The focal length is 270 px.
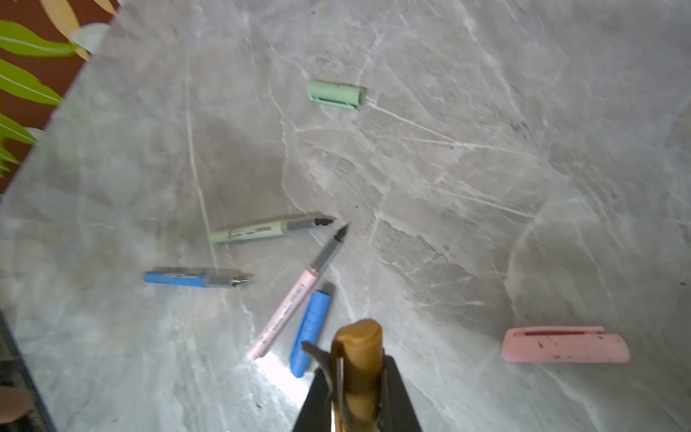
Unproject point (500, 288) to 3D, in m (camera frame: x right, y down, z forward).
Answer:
(0.099, 0.044, 0.168)

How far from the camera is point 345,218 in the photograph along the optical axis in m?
0.217

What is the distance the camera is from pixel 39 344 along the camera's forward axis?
0.311m

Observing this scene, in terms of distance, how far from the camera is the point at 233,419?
208 mm

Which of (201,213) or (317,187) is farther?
(201,213)

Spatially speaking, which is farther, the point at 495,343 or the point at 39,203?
the point at 39,203

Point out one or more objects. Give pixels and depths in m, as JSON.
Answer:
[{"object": "brown pen cap", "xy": [358, 351], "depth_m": 0.081}, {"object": "pink pen", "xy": [289, 310], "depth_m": 0.207}]

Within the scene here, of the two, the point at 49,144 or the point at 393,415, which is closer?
the point at 393,415

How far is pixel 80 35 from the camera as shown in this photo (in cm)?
47.1

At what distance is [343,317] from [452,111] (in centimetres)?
17.1

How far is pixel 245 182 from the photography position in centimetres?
26.3

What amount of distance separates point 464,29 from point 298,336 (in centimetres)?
26.7

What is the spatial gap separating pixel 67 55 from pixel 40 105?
0.296ft

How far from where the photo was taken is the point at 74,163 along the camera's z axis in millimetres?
379

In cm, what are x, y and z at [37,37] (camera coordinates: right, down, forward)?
(-48.2, -26.2, 43.5)

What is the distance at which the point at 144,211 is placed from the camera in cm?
30.4

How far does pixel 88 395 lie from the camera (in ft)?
0.874

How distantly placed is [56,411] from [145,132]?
0.967ft
